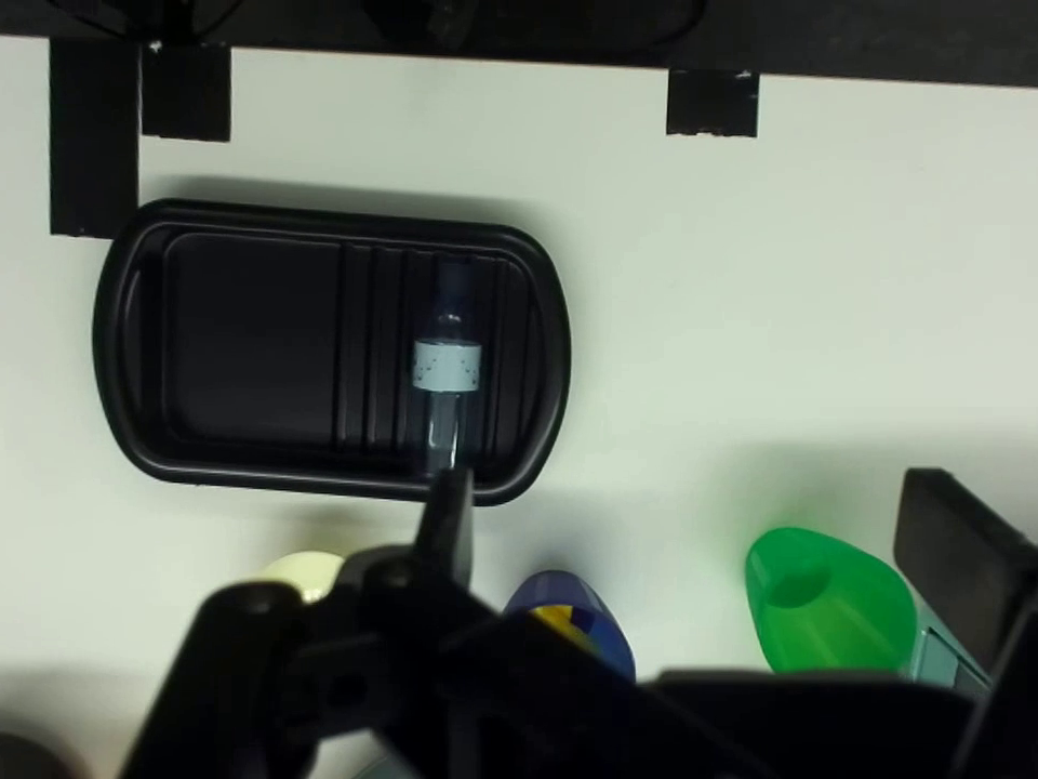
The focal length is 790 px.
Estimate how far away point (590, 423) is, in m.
0.47
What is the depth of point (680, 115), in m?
0.43
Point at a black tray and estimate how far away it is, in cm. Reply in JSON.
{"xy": [255, 335], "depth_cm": 45.8}
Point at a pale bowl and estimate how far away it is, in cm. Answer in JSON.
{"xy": [306, 568], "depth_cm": 45.8}
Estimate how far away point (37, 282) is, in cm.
45.7
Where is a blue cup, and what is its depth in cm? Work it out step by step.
Pixel: (557, 590)
Edge pixels: (522, 583), (626, 639)
Span in the image = sqrt((626 - 522)^2 + (639 - 583)^2) = 118 px
Physical span: about 7.0 cm
Distance from the camera = focal length * physical span / span in the image = 790 * 7.0 / 118 = 46.9 cm
